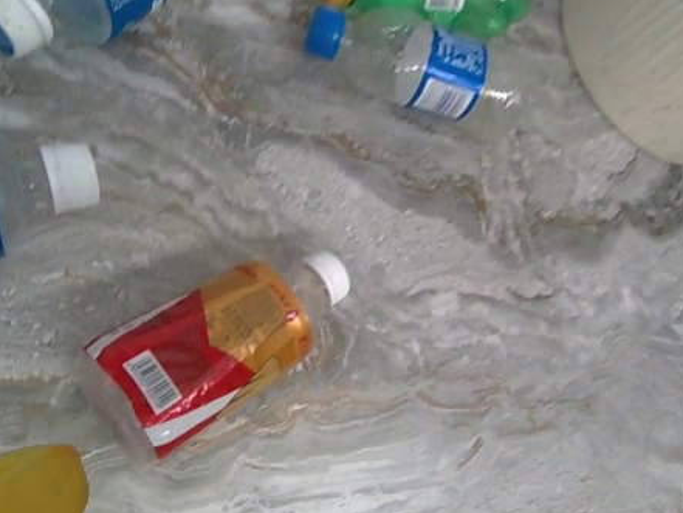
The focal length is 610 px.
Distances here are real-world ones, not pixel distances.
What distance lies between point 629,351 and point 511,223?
0.437 ft

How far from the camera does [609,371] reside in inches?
16.93

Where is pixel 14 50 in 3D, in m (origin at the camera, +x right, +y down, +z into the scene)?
(-0.156, -0.098, 0.296)

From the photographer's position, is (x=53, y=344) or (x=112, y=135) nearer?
(x=53, y=344)

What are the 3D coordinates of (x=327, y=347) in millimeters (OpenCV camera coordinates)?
(-8, 52, 350)

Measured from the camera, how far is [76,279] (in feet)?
1.01

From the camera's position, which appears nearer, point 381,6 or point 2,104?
point 2,104

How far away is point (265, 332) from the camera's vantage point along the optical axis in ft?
0.91

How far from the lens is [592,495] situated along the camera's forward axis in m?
0.39

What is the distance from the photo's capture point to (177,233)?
13.20 inches

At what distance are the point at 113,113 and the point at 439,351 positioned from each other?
23.5 centimetres

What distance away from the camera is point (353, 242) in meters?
0.38

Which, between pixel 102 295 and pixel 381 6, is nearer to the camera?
pixel 102 295

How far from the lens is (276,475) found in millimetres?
318

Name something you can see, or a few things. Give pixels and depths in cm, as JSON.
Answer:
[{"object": "small blue-cap bottle", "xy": [440, 76], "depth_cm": 38.0}, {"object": "desk", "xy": [541, 389], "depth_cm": 40.1}, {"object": "red bottle", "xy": [208, 349], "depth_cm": 26.3}]

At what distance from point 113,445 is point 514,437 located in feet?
0.78

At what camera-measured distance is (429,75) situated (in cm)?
37.9

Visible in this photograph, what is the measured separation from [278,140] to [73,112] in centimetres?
11.4
